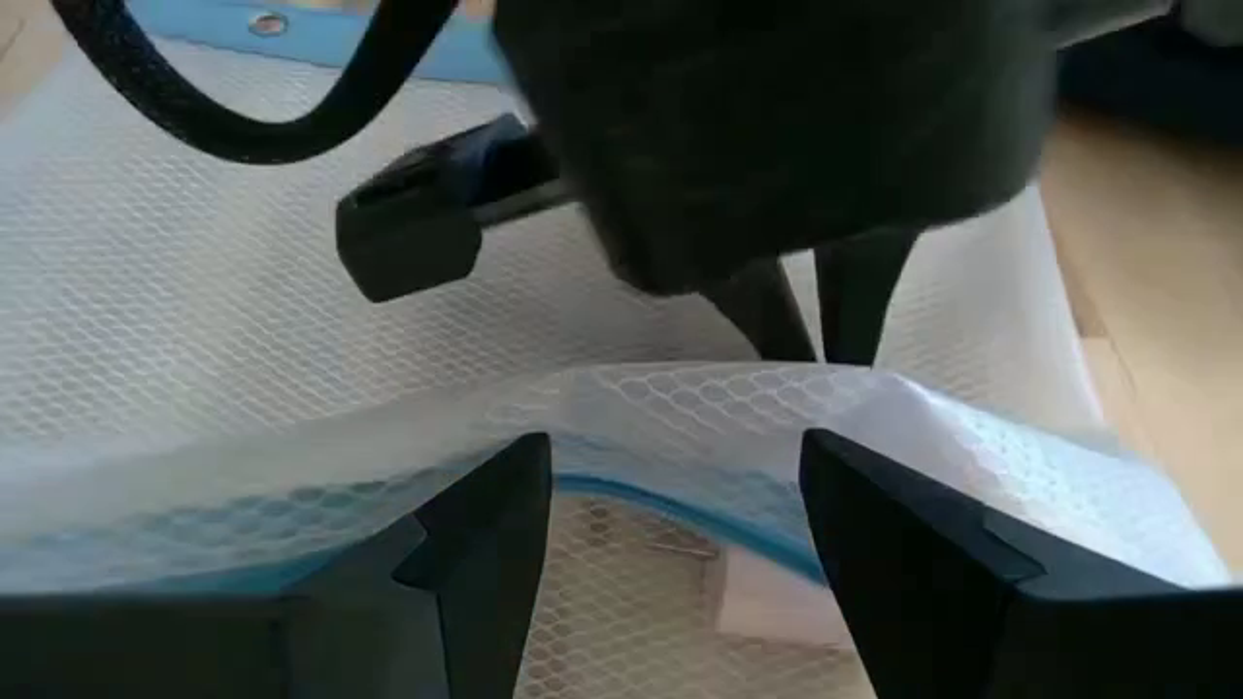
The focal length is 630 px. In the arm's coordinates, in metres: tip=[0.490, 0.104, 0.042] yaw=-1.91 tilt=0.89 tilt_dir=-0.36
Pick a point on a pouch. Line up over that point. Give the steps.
Pouch: pixel (669, 412)
Going straight down, the gripper lands at: (658, 538)
Error right in the image ≈ 0.000 m
Error up in the image ≈ 0.018 m
Image right, in the arm's axes = (cos(yaw), sin(yaw)) = (cos(-1.91), sin(-1.91)) = (-0.333, -0.943)
Image up, in the arm's axes = (-sin(yaw), cos(yaw)) = (0.943, -0.333)
Move = error right × image right + error up × image up = 0.000 × (-0.333, -0.943) + 0.018 × (0.943, -0.333) = (0.017, -0.006) m
Goal = tip + move = (0.490, 0.104) + (0.017, -0.006) = (0.507, 0.098) m
Length of the move = √(0.017² + (-0.006)²) = 0.018 m
Lined up before the move (within 0.02 m)? 0.018 < 0.02, so yes
